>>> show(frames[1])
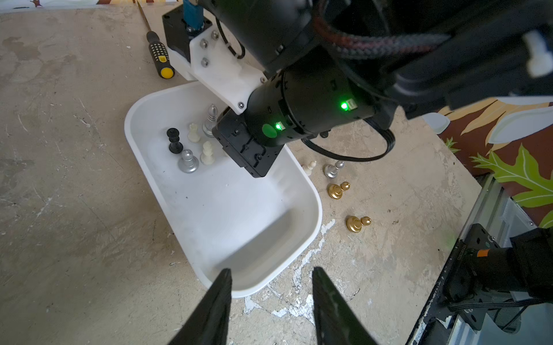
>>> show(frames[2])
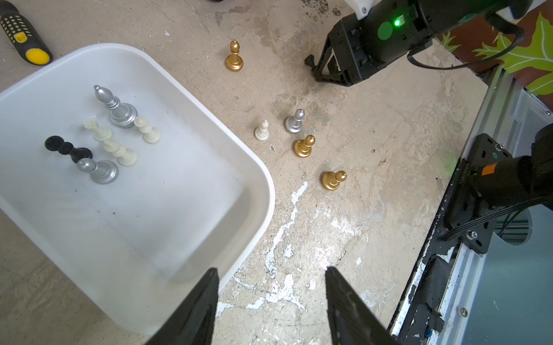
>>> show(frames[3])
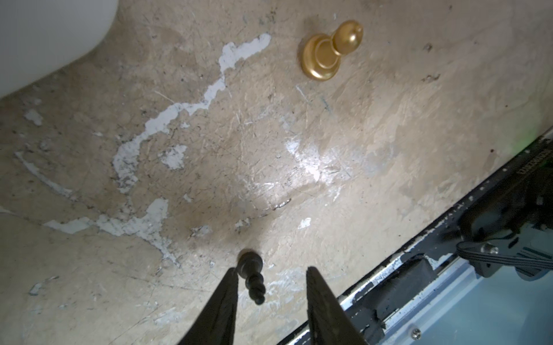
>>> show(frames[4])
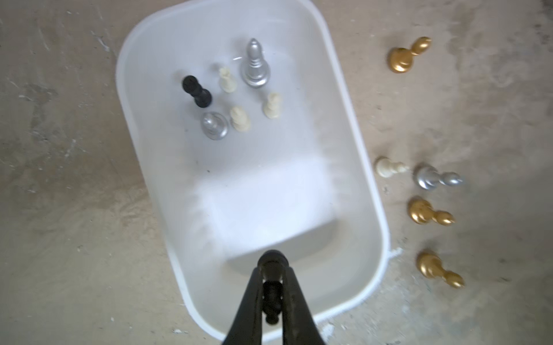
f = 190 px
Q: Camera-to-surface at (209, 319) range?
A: 14 centimeters.
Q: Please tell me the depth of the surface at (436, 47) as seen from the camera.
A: 22 centimeters.
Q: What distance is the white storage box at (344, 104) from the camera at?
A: 15 centimeters.
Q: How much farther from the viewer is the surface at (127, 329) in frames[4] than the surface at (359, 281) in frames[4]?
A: 5 centimeters.
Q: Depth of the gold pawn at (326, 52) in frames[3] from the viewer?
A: 11 centimeters.
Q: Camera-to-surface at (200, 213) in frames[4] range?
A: 20 centimeters.
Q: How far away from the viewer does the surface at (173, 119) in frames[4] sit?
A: 20 centimeters.
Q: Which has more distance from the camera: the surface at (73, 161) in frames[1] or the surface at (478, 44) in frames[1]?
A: The surface at (73, 161) in frames[1].
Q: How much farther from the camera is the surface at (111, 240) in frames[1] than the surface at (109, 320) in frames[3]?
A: 10 centimeters.
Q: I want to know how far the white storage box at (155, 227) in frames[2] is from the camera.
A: 22 centimeters.
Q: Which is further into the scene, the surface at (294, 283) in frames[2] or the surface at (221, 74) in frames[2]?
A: The surface at (221, 74) in frames[2].
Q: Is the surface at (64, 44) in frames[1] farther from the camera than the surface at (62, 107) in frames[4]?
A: Yes.
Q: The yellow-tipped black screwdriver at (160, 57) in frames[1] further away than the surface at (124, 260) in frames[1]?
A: Yes.
